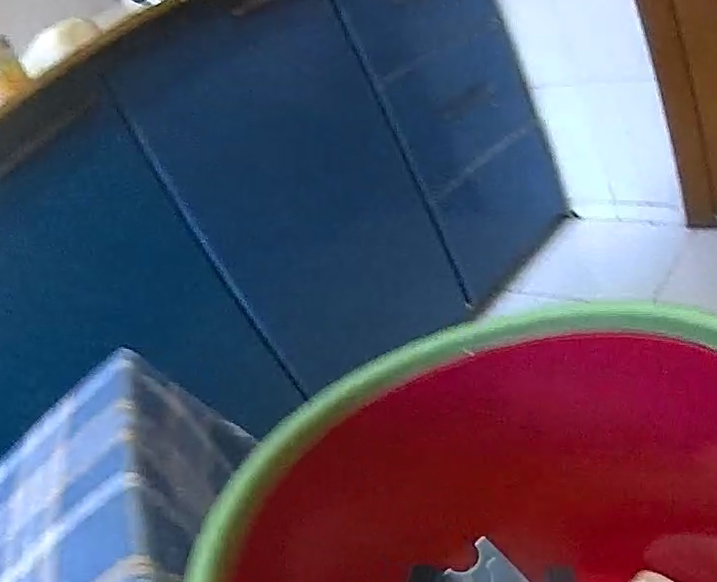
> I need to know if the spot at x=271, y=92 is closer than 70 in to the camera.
Yes
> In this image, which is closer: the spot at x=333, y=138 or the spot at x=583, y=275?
The spot at x=333, y=138
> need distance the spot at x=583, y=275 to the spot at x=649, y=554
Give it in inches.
36.6 in
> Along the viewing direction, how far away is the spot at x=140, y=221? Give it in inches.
29.2 in
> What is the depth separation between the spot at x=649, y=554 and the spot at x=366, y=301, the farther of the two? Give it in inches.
27.2 in
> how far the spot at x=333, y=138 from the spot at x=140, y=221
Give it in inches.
12.9 in
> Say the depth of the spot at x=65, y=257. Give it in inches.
26.8 in
